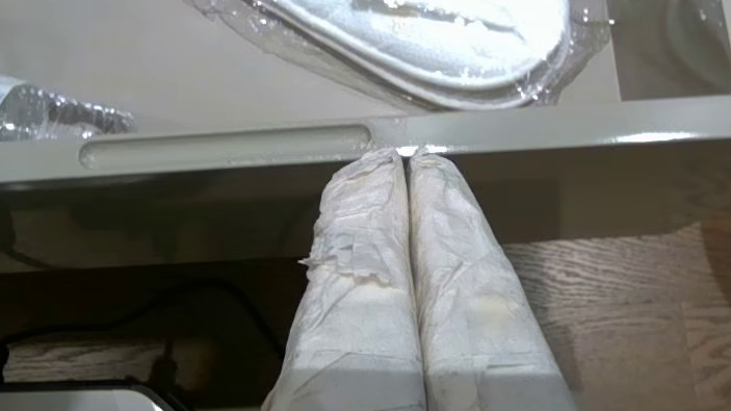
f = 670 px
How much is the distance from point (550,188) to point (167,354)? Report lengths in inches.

25.2 inches

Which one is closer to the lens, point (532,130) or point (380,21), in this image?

Point (532,130)

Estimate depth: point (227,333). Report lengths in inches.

33.1 inches

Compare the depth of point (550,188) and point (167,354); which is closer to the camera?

Point (550,188)

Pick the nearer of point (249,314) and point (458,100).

Point (458,100)

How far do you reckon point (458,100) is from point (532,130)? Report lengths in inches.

7.8 inches

